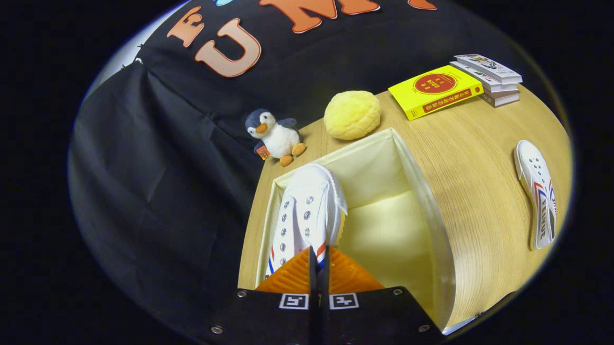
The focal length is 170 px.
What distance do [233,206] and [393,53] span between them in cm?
112.4

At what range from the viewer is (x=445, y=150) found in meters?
0.278

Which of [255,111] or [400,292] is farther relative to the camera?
[255,111]

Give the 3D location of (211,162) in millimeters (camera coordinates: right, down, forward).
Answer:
(-512, -62, 830)

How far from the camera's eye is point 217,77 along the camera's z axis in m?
0.616

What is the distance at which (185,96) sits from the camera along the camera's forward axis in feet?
2.232

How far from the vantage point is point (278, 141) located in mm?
546

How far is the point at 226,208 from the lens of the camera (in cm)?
85.9

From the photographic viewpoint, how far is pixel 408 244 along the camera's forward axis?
222 mm

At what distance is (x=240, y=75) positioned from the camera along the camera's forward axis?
2.007ft

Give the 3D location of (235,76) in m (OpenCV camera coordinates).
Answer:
(-0.325, -0.487, 0.613)

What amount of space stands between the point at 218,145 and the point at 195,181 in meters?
0.246

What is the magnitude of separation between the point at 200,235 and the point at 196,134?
581 mm

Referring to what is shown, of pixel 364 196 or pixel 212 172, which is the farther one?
pixel 212 172

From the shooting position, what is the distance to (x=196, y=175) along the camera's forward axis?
0.764m

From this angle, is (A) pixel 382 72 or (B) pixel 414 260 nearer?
(B) pixel 414 260

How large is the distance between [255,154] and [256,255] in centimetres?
69.0

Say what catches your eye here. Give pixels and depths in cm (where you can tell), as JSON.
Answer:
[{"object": "wooden table", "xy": [484, 154]}, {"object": "open cream storage box", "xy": [429, 212], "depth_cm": 11.5}, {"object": "penguin plush", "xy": [275, 135], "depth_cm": 54.0}, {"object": "yellow round cushion-like ball", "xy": [351, 114], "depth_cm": 39.5}, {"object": "yellow book", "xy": [434, 90], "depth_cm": 32.5}, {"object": "white shoe", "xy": [305, 212]}]
